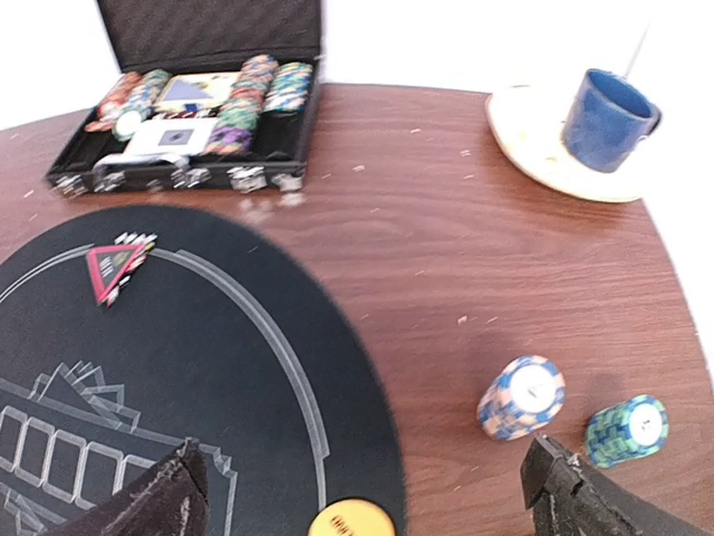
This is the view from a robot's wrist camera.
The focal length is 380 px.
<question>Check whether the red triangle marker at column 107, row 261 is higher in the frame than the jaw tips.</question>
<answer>Yes.</answer>
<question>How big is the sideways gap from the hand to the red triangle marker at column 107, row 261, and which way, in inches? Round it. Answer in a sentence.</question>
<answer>To be in line with the red triangle marker at column 107, row 261, the fingertips should slide 9 inches to the left.</answer>
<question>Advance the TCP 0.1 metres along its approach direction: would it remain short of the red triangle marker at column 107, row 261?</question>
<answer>yes</answer>
